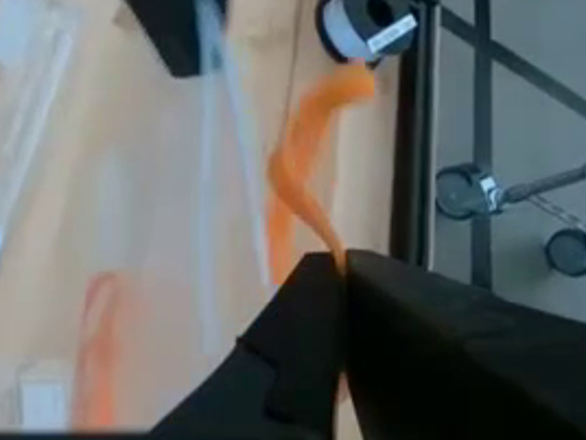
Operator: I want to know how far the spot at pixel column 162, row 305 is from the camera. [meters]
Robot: 0.385 m.
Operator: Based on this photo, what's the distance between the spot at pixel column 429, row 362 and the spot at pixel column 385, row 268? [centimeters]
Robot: 3.0 cm.
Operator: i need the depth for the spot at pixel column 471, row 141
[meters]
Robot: 1.778 m.
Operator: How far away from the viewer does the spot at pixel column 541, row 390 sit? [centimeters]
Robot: 5.3 cm.
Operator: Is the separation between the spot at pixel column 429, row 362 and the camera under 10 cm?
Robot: Yes.
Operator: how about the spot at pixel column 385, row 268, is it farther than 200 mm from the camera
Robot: No.
